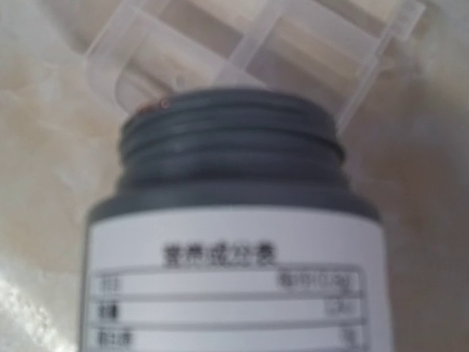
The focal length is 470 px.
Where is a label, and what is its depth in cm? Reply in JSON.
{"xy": [244, 283], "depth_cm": 5.3}
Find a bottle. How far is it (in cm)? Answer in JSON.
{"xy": [235, 249], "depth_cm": 5.4}
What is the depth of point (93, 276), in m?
0.061
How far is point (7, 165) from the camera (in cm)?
13.9
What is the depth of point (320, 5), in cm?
13.6
